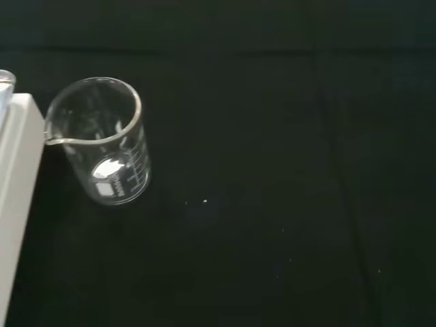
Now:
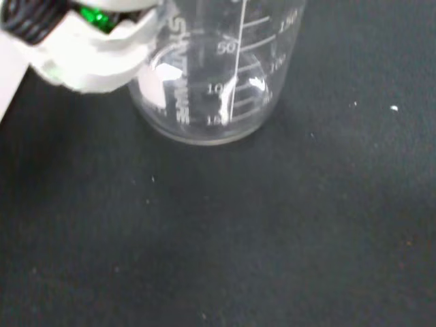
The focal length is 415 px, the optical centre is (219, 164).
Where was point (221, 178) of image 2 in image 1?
[122, 256]
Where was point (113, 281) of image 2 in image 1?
[79, 312]
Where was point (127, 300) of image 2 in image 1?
[86, 318]
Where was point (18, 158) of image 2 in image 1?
[29, 266]
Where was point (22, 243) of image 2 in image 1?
[39, 303]
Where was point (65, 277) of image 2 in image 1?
[59, 314]
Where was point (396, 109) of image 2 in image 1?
[205, 201]
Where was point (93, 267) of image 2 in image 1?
[70, 307]
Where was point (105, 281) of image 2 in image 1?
[76, 312]
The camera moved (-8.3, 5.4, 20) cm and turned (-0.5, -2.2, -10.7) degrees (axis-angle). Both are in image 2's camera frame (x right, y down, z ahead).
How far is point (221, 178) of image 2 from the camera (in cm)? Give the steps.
Match in image 1: (122, 256)
Lens distortion: small
With the camera's turn undone = (122, 256) rotated by (0.5, 2.2, 10.7) degrees = (124, 234)
Disparity in x = 124 − 221 = -97 px
Pixels from centre = 124 − 219 = -95 px
Depth = (focal length × move right − pixels from centre × move ahead) ÷ disparity = (415 × (-8.3) − (-95) × 20) ÷ (-97) = (-3444.5 − (-1900)) ÷ (-97) = -1544.5 ÷ (-97) = 15.9 cm
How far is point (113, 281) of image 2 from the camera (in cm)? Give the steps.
Match in image 1: (79, 312)
Lens distortion: small
With the camera's turn undone = (79, 312) rotated by (0.5, 2.2, 10.7) degrees = (73, 279)
Disparity in x = 73 − 113 = -40 px
Pixels from centre = 73 − 219 = -146 px
Depth = (focal length × move right − pixels from centre × move ahead) ÷ disparity = (415 × (-8.3) − (-146) × 20) ÷ (-40) = (-3444.5 − (-2920)) ÷ (-40) = -524.5 ÷ (-40) = 13.1 cm
